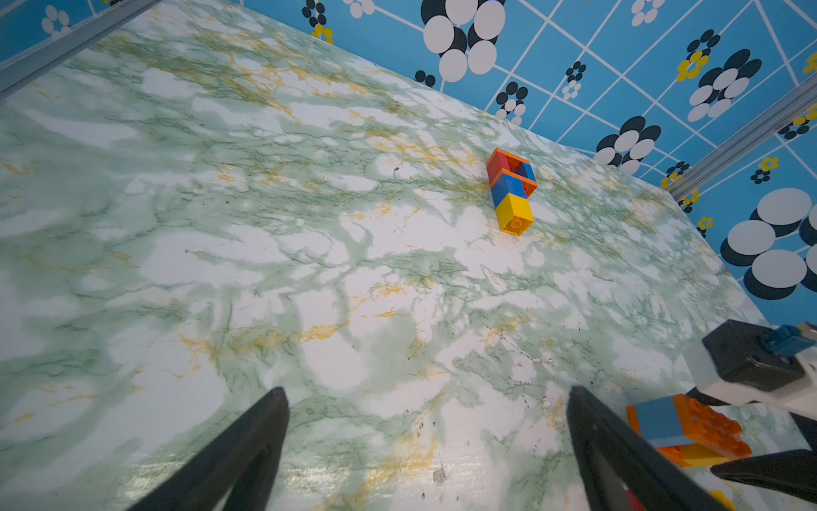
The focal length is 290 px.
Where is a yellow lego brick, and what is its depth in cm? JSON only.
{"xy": [515, 215], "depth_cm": 36.7}
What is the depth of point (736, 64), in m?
0.598
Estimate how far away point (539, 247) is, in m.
0.401
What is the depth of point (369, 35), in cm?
52.4
